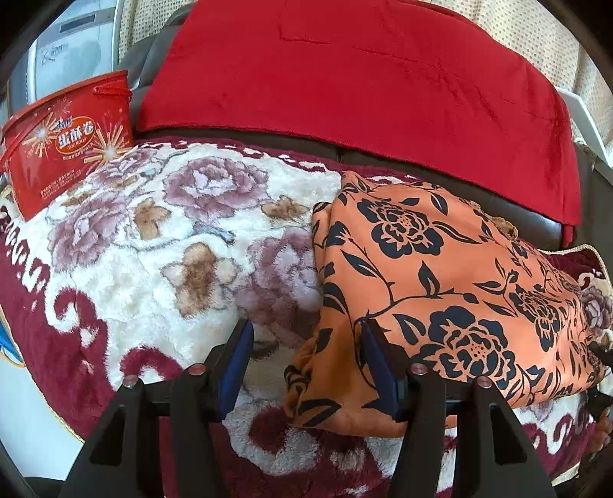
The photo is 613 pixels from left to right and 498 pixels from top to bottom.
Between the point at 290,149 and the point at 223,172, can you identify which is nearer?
the point at 223,172

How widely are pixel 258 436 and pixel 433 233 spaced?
0.633ft

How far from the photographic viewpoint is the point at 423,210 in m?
0.20

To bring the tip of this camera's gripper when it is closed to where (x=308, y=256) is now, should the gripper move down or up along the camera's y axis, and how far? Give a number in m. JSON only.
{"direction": "up", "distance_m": 0.041}

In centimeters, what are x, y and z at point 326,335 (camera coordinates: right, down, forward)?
(1.0, 3.6, 11.3)

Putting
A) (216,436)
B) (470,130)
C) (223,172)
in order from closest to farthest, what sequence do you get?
(216,436)
(223,172)
(470,130)

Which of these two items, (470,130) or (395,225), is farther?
(470,130)

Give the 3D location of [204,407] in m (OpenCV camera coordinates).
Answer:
(-0.033, 0.047, 0.061)

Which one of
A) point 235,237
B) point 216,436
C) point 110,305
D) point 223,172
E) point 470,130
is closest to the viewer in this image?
point 216,436

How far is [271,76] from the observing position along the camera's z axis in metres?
0.37

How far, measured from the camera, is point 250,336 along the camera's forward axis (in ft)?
0.35

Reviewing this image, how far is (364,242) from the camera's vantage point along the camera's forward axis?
155 mm

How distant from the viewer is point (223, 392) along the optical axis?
0.227ft

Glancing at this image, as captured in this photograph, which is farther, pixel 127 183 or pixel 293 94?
pixel 293 94

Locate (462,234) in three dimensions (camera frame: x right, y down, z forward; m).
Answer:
(0.142, -0.026, 0.177)

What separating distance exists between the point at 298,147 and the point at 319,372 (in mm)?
400

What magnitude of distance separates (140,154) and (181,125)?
0.14m

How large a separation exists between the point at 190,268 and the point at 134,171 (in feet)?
0.78

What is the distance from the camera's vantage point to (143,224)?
19.5 centimetres

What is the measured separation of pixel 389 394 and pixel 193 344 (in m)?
0.13

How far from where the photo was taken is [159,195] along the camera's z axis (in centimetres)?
22.6

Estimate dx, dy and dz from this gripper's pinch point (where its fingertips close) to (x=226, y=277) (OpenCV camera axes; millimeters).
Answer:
(-65, -22, 53)

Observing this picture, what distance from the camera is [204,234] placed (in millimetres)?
207

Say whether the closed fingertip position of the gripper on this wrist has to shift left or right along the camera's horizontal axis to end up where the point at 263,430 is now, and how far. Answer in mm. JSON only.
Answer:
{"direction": "left", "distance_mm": 25}

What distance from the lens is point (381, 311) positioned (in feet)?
0.41

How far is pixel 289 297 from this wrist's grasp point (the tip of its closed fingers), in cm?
5.3

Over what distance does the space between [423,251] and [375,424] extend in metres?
0.12
